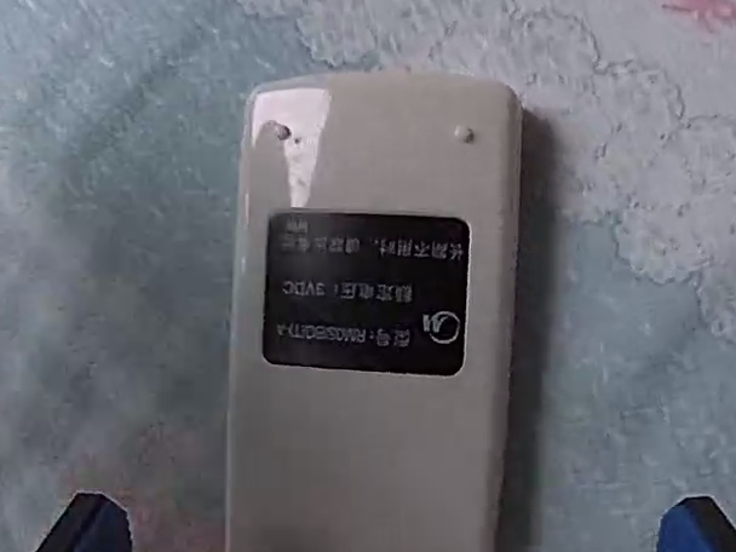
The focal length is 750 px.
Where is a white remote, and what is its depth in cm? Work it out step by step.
Pixel: (377, 183)
Endpoints: (229, 420), (503, 434)
Apparent size = sqrt((503 - 229)^2 + (434 - 420)^2) = 274 px
True size: about 5.3 cm
Distance from the camera = focal length * true size / apparent size = 750 * 5.3 / 274 = 14.5 cm
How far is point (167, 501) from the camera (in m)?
0.16
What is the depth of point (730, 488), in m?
0.14
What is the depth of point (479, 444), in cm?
13.5
